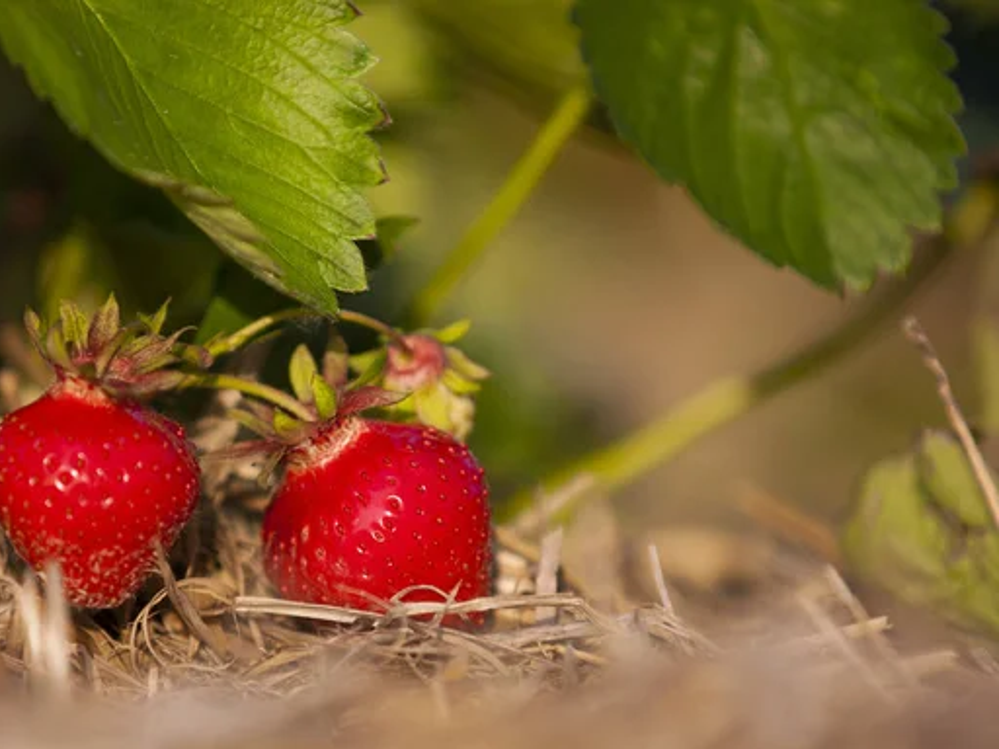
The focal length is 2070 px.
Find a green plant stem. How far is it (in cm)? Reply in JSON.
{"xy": [726, 400], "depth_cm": 35.4}
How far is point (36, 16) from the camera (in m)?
0.268
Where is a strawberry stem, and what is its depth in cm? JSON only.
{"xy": [502, 203], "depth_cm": 33.0}
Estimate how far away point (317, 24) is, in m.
0.266
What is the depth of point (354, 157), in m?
0.266
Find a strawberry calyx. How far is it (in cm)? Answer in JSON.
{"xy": [309, 410], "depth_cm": 27.2}
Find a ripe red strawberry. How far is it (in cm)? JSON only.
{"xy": [96, 461], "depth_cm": 25.6}
